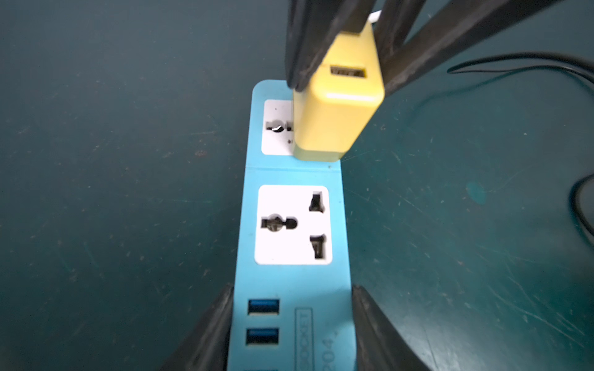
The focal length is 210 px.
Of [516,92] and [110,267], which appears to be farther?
[516,92]

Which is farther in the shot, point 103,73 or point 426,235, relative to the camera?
point 103,73

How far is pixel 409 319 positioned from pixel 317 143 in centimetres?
9.4

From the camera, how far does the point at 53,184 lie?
0.415 ft

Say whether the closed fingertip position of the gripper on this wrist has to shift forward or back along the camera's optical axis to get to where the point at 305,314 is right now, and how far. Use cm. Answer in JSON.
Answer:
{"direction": "back", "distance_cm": 1.9}

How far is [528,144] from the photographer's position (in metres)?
0.149

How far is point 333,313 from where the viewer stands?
7.7 centimetres

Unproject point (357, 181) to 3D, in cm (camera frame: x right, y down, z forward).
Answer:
(3.9, 0.0, 13.0)

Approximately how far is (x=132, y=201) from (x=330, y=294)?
0.404 feet

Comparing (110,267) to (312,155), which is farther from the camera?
(110,267)

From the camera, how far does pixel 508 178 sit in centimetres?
13.7

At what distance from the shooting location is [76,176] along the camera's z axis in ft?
0.422

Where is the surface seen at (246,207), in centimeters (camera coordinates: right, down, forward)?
(-2.1, 1.1, 9.2)

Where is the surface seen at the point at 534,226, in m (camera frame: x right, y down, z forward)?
(0.146, 0.025, 0.126)

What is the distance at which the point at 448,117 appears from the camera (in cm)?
15.6

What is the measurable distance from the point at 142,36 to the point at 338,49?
199 mm

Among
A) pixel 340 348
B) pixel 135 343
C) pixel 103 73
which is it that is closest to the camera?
pixel 340 348

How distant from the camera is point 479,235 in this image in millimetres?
121

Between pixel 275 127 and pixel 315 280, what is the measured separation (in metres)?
0.068

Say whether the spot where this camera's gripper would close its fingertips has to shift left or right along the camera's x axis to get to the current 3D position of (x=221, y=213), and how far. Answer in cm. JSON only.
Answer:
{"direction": "left", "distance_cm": 4.4}

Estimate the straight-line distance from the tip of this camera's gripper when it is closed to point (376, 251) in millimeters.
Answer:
51

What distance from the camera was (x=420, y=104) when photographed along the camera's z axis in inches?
6.24

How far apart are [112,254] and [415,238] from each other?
0.556 feet

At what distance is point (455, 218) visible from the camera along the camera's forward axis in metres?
0.124

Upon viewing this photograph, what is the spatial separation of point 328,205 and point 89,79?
204 mm

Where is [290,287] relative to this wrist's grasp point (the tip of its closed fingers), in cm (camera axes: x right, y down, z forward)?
(-0.1, -1.3, -1.8)

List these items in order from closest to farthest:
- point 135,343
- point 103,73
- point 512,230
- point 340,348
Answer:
point 340,348
point 135,343
point 512,230
point 103,73
